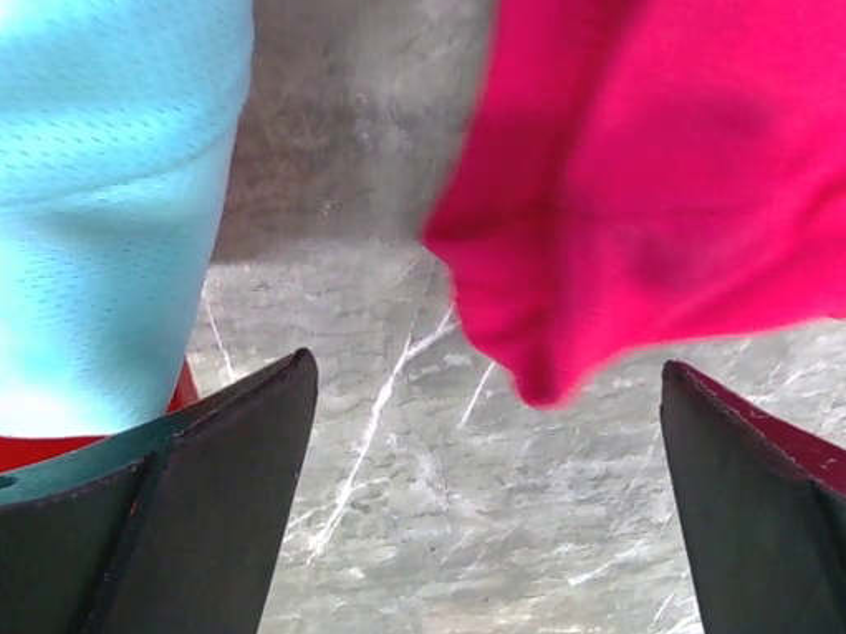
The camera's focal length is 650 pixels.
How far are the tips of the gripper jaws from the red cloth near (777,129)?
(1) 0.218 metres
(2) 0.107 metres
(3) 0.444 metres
2
